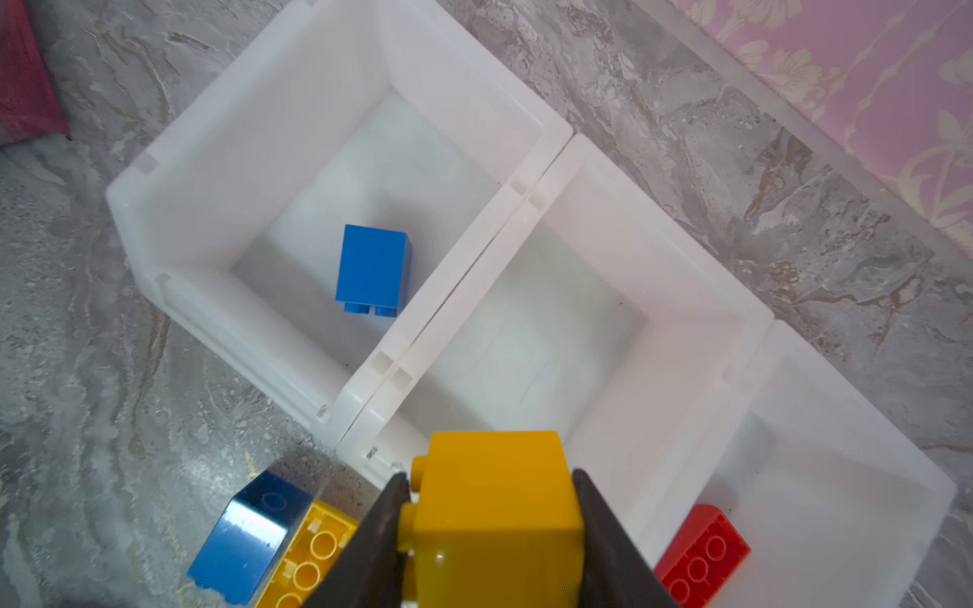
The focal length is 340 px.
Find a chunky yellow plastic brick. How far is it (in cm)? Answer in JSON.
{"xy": [494, 522], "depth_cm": 7.5}
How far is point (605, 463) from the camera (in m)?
0.174
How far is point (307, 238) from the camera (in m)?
0.207
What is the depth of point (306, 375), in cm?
16.4
